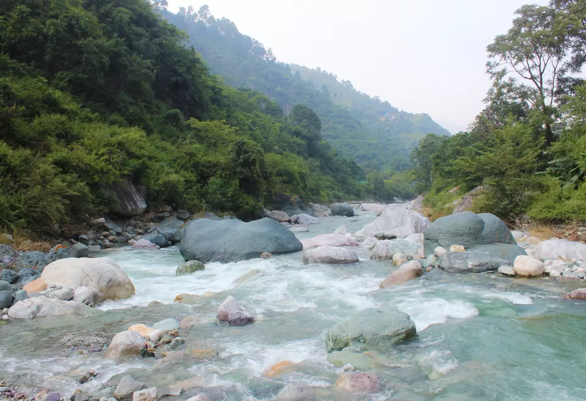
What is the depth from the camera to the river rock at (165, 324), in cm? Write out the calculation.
Opposite edges: (151, 327), (179, 323)
Actual size across the line of sight ≈ 38.5 cm
Apparent size = √((179 - 151)² + (327 - 323)²) = 28 px
Focal length ≈ 370 px
Distance = focal length · actual size / apparent size = 370 · 38.5 / 28 = 508.8 cm
